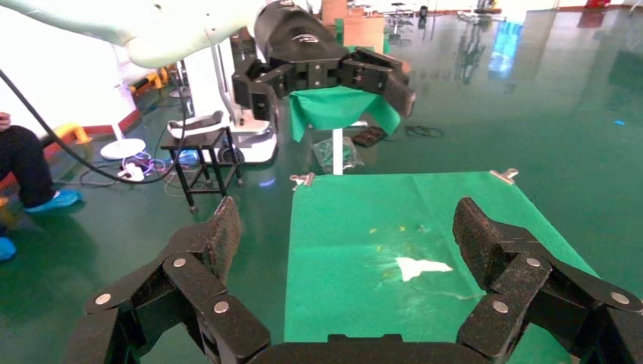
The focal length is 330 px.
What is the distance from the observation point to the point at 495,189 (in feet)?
2.860

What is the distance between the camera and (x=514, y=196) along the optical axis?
841 mm

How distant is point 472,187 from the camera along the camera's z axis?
2.891ft
